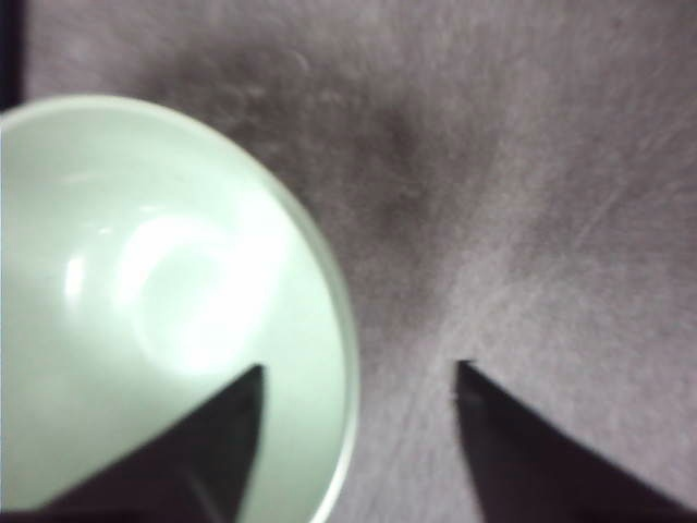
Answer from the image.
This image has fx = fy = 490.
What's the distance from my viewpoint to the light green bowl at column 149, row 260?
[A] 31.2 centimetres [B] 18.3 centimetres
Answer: [B]
